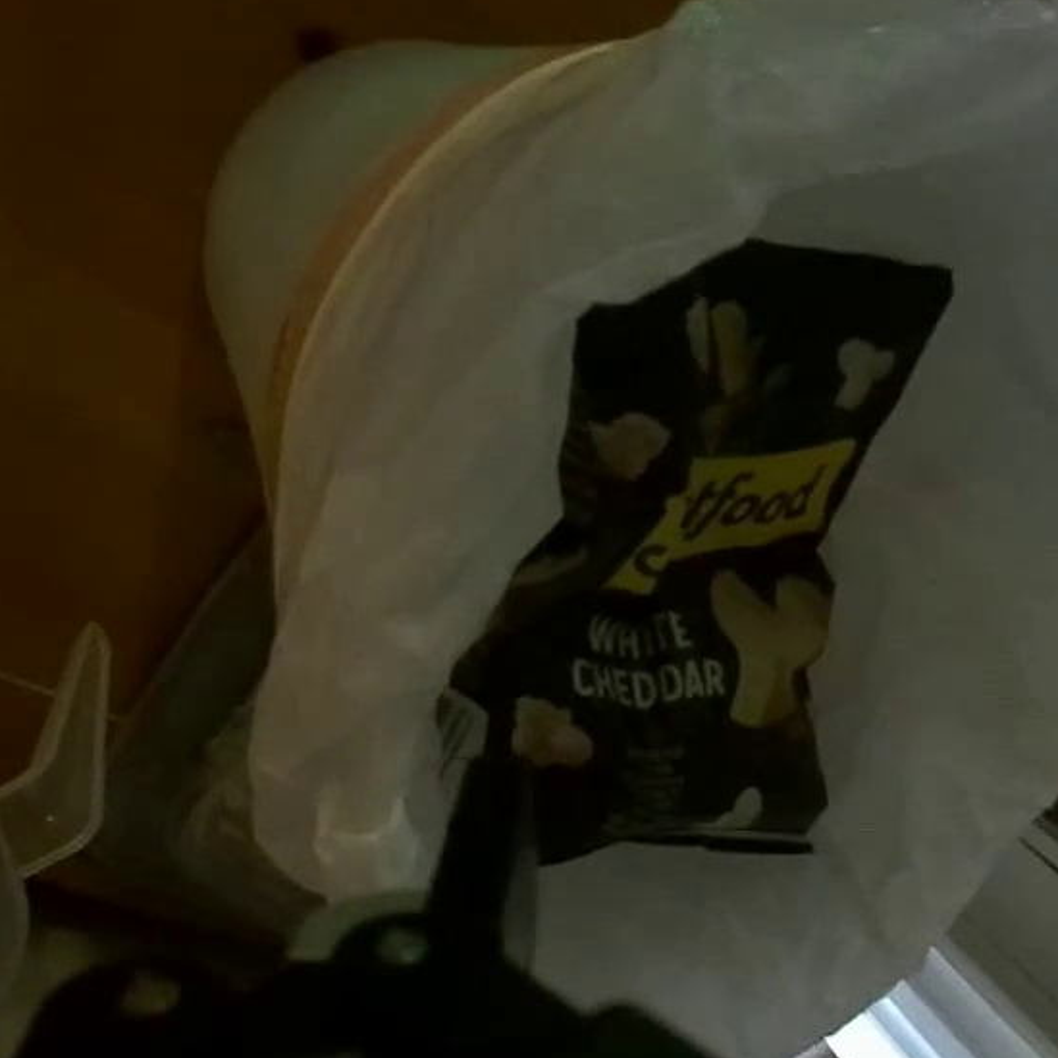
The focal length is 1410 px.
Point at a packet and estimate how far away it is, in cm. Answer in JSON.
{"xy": [692, 584], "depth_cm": 35.5}
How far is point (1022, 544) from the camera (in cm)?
34.0
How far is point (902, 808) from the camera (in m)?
0.352
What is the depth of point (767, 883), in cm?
37.2
